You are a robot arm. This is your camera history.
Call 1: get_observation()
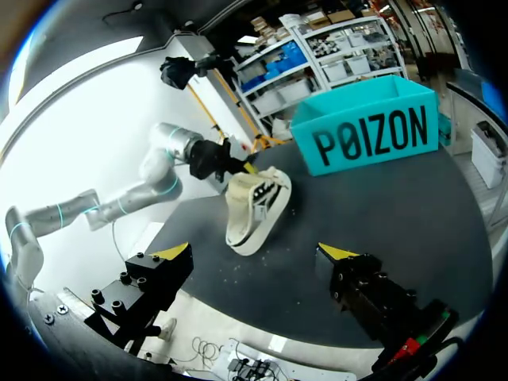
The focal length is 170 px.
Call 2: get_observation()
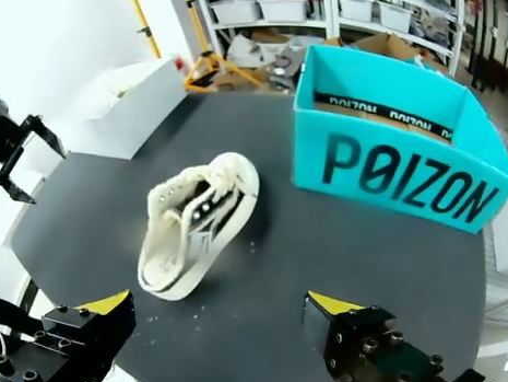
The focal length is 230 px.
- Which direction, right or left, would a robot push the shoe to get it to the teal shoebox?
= right
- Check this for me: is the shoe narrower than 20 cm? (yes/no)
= yes
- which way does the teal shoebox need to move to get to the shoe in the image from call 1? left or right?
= left
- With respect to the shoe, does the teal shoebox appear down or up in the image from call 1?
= up
